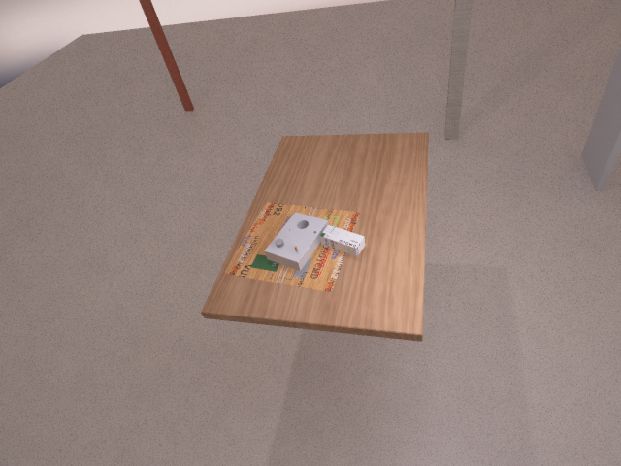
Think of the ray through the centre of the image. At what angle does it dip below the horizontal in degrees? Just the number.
44
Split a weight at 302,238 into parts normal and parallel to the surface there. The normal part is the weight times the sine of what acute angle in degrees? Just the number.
90
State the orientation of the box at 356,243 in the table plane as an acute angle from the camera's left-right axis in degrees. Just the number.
33
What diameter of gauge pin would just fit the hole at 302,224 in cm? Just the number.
3.3
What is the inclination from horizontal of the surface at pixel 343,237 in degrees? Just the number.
1
